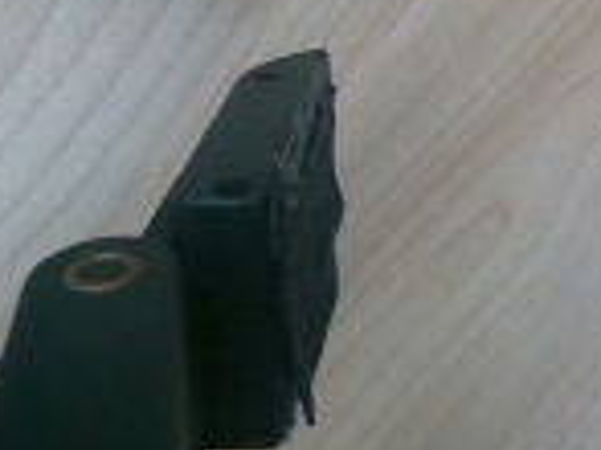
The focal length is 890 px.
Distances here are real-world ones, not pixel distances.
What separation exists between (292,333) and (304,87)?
31 millimetres

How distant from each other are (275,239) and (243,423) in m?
0.018

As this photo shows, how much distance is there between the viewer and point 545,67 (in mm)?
204

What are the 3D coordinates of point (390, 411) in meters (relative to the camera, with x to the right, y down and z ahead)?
(0.021, 0.041, 0.202)

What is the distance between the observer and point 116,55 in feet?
0.699

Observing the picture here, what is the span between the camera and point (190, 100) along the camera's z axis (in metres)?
0.211

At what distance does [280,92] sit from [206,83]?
112 mm

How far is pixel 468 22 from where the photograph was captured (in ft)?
0.676

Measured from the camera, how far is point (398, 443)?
7.94 inches

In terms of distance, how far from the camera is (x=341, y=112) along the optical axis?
0.208 meters

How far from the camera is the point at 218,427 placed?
0.087m

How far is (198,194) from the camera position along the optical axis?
83mm

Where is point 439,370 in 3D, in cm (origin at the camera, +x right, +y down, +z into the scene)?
(3.2, 3.2, 20.2)

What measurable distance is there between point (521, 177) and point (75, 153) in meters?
0.102

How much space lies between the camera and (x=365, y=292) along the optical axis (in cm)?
20.4

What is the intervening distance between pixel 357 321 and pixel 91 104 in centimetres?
7.9

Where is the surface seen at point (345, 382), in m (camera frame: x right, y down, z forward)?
(0.011, 0.035, 0.204)

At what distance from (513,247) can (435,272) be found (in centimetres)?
1.9
